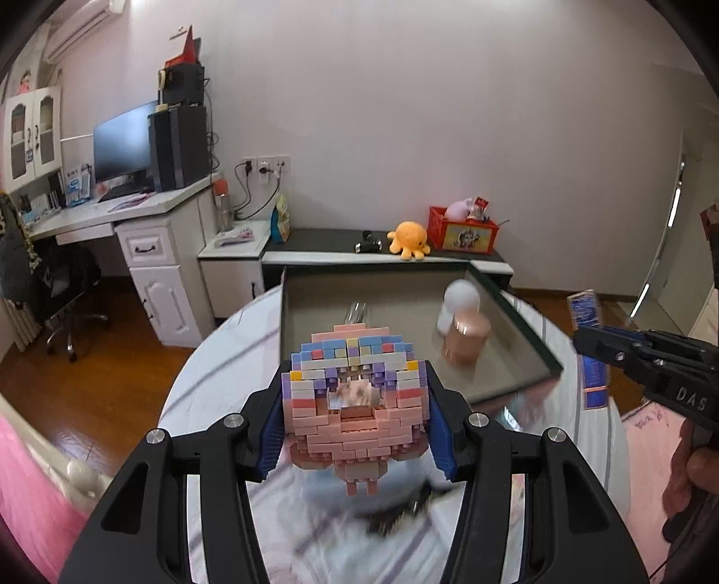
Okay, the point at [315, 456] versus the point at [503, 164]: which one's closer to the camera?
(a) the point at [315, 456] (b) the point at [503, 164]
a
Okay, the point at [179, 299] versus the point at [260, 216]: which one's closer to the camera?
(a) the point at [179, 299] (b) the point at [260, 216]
a
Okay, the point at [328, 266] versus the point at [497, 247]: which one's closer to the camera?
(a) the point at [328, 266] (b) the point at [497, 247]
a
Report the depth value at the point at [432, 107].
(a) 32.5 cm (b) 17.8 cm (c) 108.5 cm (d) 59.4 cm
c
